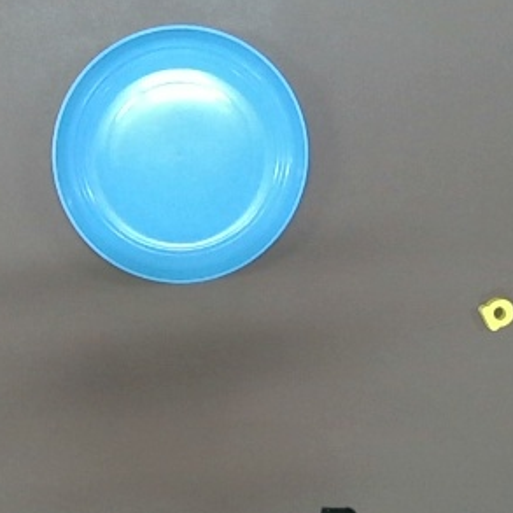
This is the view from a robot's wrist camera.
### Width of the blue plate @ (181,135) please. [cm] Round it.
Around 20 cm across.

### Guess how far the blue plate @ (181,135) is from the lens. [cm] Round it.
It's roughly 54 cm from the lens.

